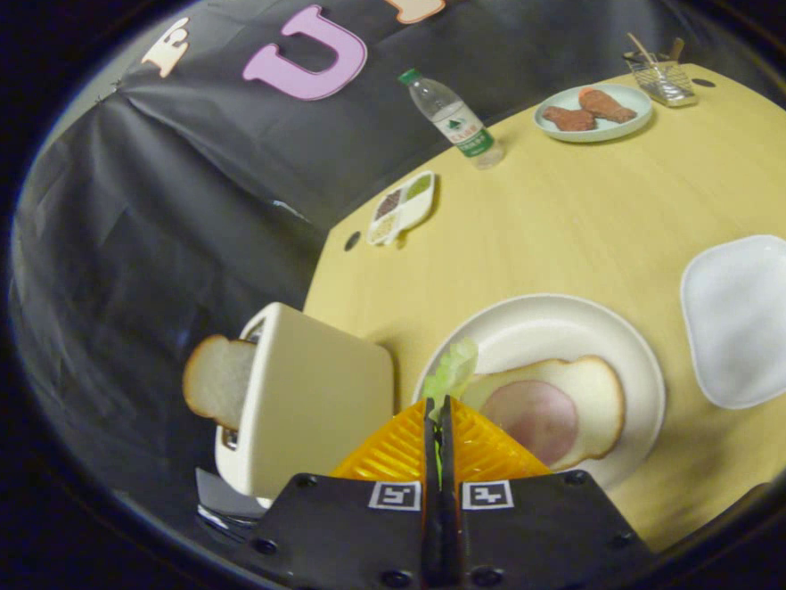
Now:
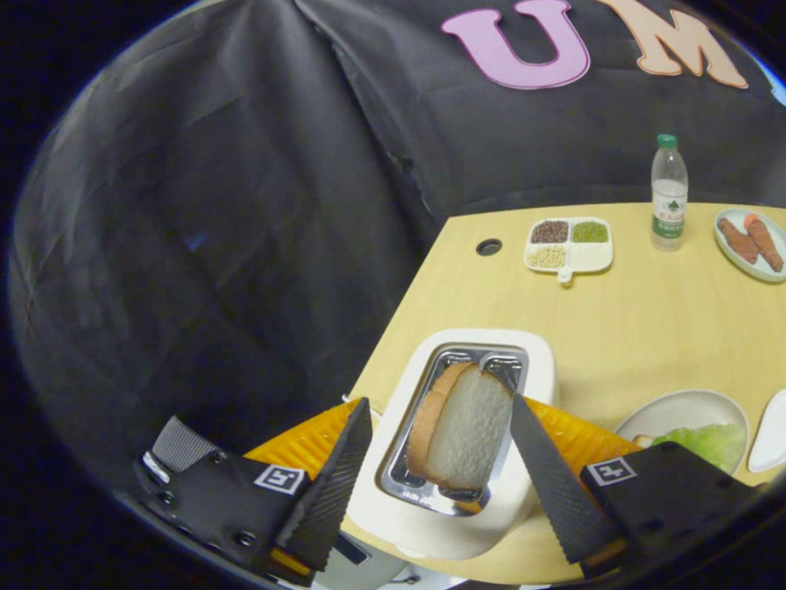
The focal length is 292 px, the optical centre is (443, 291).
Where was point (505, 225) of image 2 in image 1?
[364, 215]
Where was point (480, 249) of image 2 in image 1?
[348, 246]
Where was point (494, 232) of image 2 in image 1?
[356, 226]
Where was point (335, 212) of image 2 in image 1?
[237, 264]
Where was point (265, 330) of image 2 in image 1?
hidden
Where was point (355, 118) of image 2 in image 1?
[218, 186]
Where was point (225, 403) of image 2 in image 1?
hidden
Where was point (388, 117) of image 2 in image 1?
[242, 172]
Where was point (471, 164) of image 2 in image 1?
[326, 177]
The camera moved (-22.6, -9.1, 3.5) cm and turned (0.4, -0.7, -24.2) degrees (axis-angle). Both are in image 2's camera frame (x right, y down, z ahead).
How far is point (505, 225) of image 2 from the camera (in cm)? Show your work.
Same point in image 1: (364, 215)
Lens distortion: too large to triangulate
Depth by eye ≈ 66.2 cm
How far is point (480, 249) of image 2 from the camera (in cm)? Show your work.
Same point in image 1: (348, 246)
Lens distortion: too large to triangulate
Depth by eye ≈ 61.5 cm
